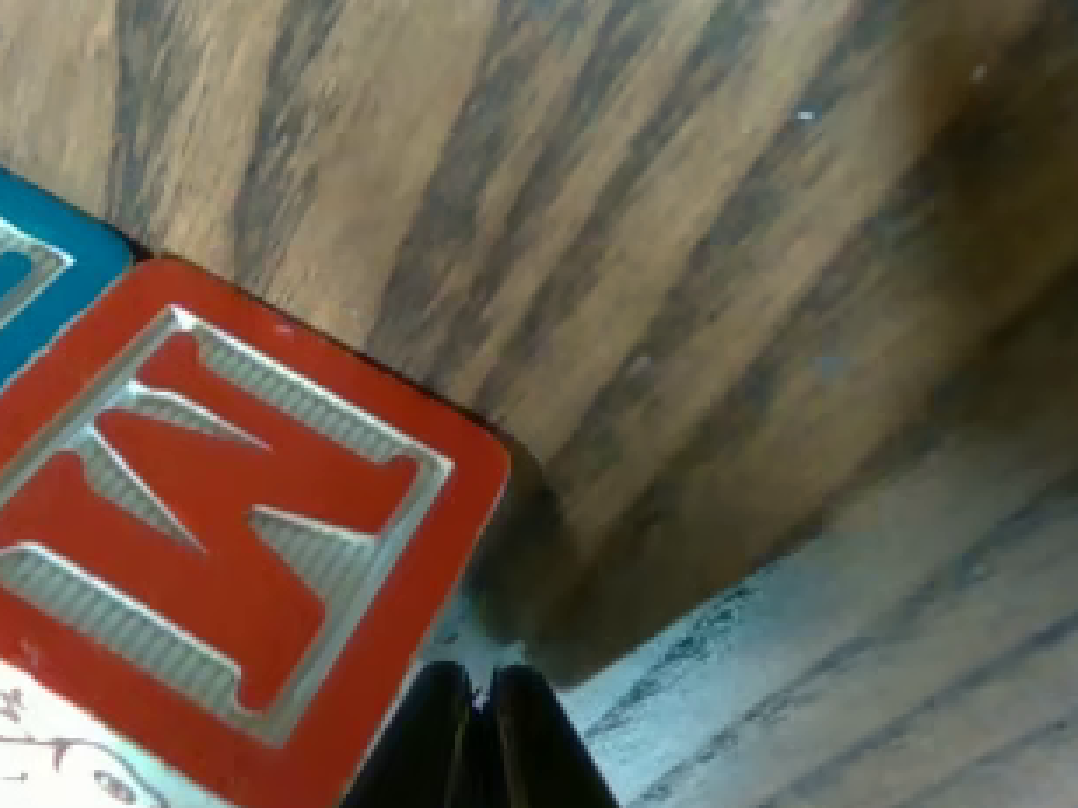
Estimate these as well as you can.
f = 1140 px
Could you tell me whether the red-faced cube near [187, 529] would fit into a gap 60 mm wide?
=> yes
